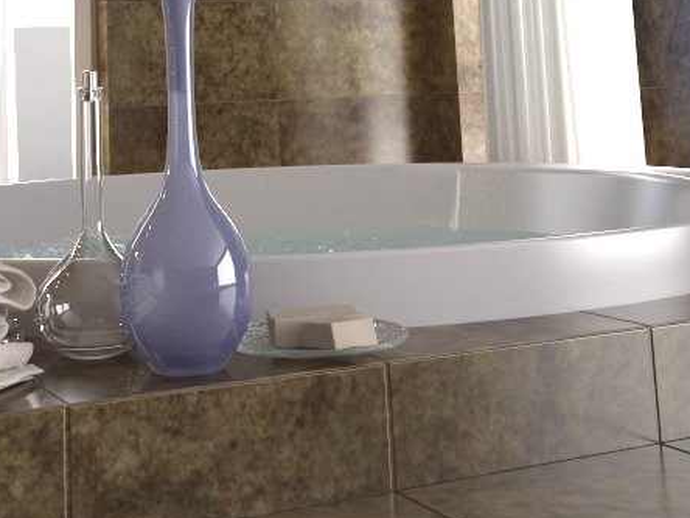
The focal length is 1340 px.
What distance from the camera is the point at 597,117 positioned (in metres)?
5.01

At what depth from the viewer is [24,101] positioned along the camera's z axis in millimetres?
7020

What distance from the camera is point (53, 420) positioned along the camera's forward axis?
1.30 m

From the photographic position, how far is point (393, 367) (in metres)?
1.46

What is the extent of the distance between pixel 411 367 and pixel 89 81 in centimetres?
46

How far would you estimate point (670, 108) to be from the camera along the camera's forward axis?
3997mm

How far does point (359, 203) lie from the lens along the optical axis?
3265 millimetres

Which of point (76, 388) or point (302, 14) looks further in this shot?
point (302, 14)

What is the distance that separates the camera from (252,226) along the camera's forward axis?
3258 millimetres

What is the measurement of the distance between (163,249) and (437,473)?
365 millimetres

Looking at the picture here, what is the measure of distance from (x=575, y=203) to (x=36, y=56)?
4688 millimetres

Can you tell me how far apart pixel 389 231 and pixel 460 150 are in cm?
197

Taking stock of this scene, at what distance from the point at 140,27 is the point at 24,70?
2593 mm

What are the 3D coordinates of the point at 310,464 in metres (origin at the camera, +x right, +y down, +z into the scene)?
(-0.04, 0.19, 1.42)

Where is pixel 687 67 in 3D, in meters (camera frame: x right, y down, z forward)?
(0.98, -0.53, 3.91)

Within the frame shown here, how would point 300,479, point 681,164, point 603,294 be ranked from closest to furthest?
1. point 300,479
2. point 603,294
3. point 681,164

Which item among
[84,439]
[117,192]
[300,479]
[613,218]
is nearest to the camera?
[84,439]

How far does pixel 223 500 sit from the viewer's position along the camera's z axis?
1.38 meters

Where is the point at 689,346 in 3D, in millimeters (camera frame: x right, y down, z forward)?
(385, 88, 1633)

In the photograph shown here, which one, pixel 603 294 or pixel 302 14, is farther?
pixel 302 14

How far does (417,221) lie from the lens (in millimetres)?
3206

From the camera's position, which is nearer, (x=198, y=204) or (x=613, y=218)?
(x=198, y=204)

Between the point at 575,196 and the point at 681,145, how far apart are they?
46.2 inches
